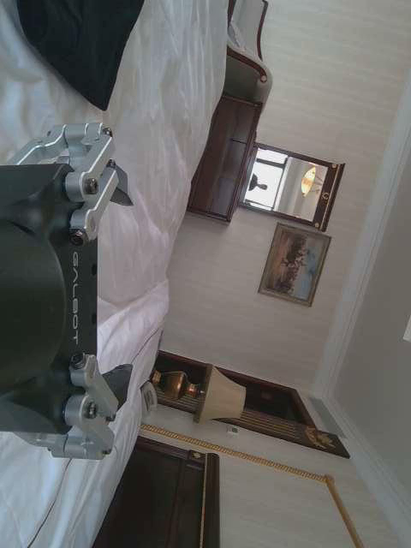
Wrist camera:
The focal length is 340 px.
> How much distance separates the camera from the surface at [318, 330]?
3.73 m
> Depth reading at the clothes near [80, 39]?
0.40 m
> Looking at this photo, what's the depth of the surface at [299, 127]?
3.59 m
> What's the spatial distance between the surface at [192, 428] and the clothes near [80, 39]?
2.46 m
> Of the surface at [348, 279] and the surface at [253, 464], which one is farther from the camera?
the surface at [348, 279]
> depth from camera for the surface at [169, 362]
3.71 m
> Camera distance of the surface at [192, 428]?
2.41 m
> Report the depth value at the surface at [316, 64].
3.53 m
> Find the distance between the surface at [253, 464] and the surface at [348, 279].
2.28 m
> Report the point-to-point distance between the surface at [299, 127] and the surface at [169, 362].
2.92 m
